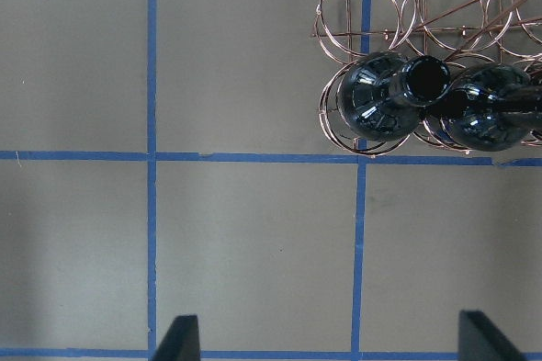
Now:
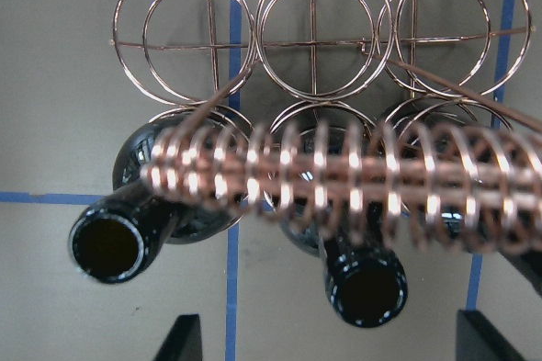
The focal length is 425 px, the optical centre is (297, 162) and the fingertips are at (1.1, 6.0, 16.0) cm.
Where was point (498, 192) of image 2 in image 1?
out of view
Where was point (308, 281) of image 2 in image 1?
[421, 223]
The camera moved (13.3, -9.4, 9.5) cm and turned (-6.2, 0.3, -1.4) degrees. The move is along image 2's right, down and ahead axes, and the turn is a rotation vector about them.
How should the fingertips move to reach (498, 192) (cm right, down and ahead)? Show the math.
Same point in image 1: out of view, so can't triangulate
Depth ≈ 16.0 cm
Right of the camera = (x − centre x) × depth ÷ focal length = (498 − 297) × 16.0 ÷ 425 = 7.6 cm
Down from the camera = (y − centre y) × depth ÷ focal length = (192 − 162) × 16.0 ÷ 425 = 1.1 cm
From the fingertips = (right, down, depth) − fingertips = (7.6, 1.1, 16.0) − (1.1, 6.0, 16.0) = (6.5, -4.9, 0.0) cm
Would closing now pinch that exact spot? no
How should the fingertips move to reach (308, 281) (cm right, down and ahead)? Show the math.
Same point in image 1: (421, 223)
Lens distortion: small
Corrected for the turn = (421, 223) rotated by (6.2, -0.3, 1.4) degrees = (416, 179)
Parallax in x = 416 − 308 = 108 px
Pixels from centre = 416 − 297 = 119 px
Depth = (focal length × move right − pixels from centre × move ahead) ÷ parallax = (425 × 13.3 − 119 × 9.5) ÷ 108 = (5652.5 − 1130.5) ÷ 108 = 4522 ÷ 108 = 41.9 cm
Right of the camera = (x − centre x) × depth ÷ focal length = (308 − 297) × 41.9 ÷ 425 = 1.1 cm
Down from the camera = (y − centre y) × depth ÷ focal length = (281 − 162) × 41.9 ÷ 425 = 11.7 cm
From the fingertips = (right, down, depth) − fingertips = (1.1, 11.7, 41.9) − (1.1, 6.0, 16.0) = (0.0, 5.7, 25.9) cm
Would closing now pinch that exact spot? no
